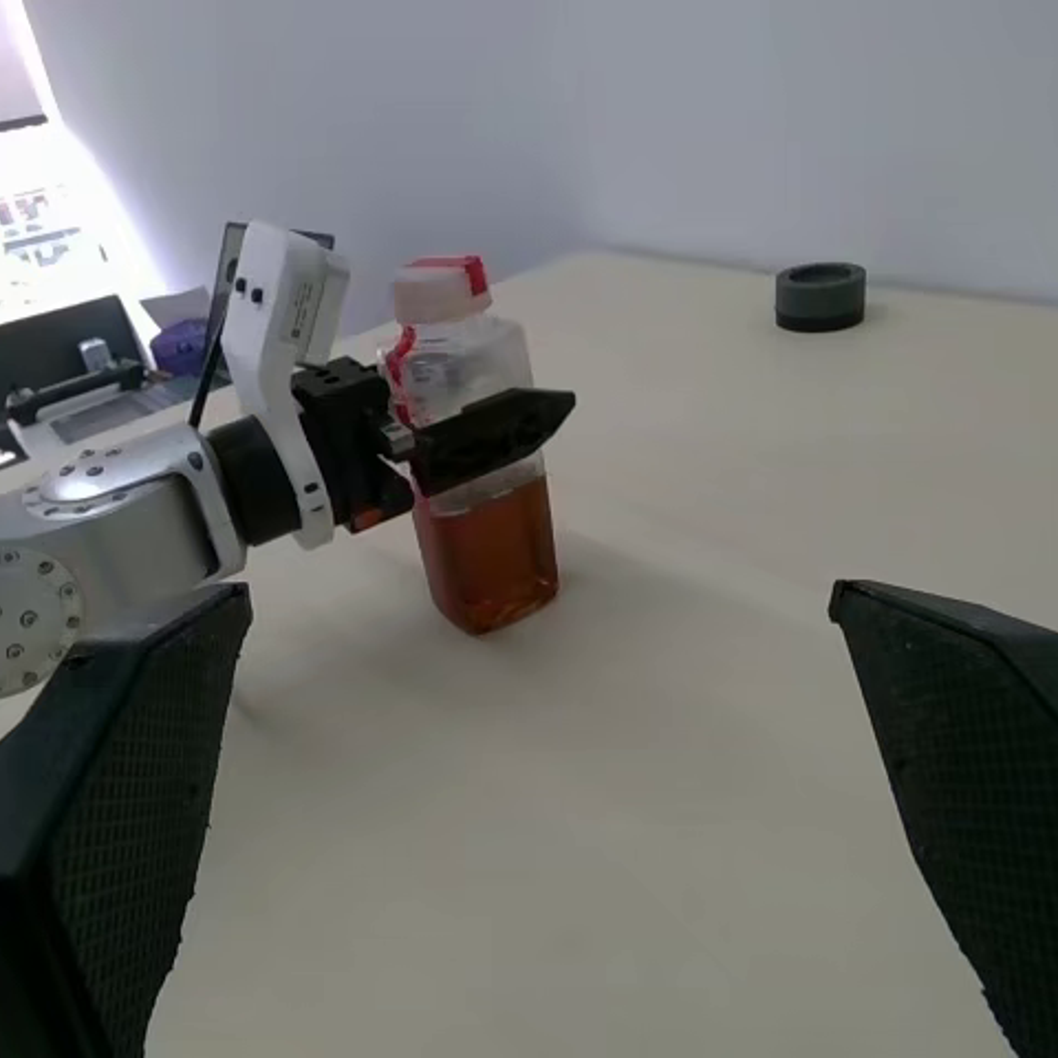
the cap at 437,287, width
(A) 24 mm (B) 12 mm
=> A
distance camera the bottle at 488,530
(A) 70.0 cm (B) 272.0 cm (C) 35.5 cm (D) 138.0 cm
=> C
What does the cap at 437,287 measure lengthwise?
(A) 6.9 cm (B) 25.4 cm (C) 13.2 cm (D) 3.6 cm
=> D
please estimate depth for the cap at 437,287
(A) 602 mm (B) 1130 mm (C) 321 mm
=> C
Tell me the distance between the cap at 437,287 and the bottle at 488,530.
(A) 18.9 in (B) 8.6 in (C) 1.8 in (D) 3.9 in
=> D
